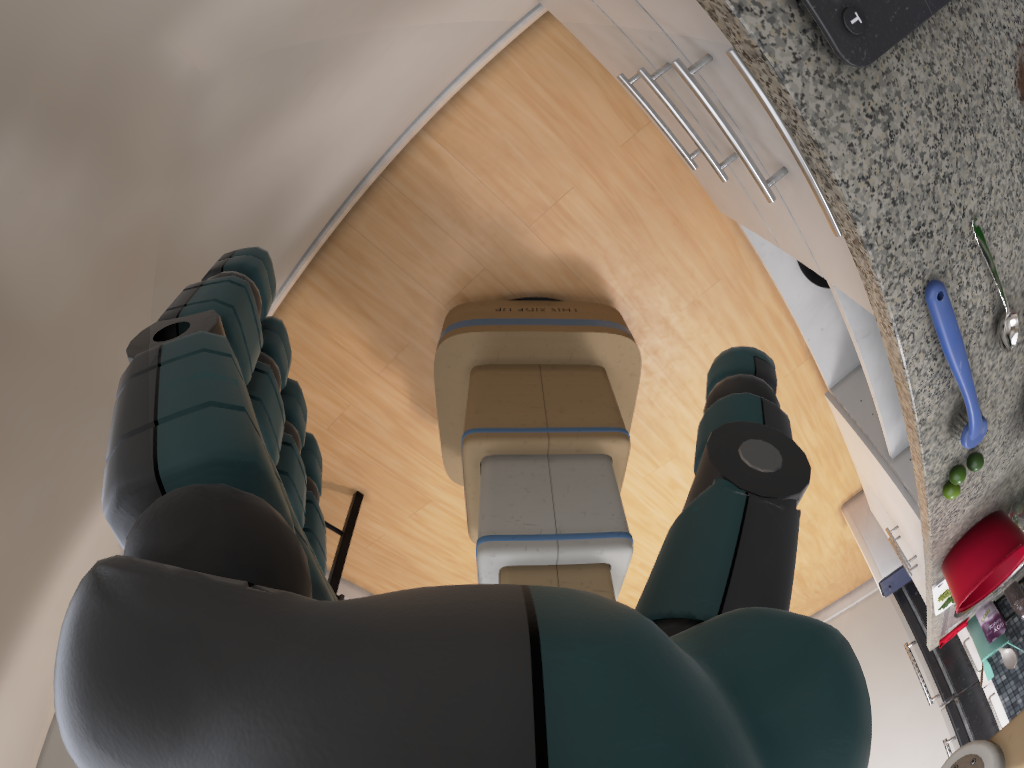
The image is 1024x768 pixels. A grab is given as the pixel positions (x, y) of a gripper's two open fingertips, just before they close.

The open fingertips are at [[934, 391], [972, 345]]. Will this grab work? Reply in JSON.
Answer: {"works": true}

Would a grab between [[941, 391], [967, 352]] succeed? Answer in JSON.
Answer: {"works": true}

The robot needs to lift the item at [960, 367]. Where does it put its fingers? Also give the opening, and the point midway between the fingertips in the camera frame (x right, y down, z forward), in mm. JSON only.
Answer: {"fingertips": [[937, 396], [972, 357]], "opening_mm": 59, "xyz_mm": [439, -7, 308]}

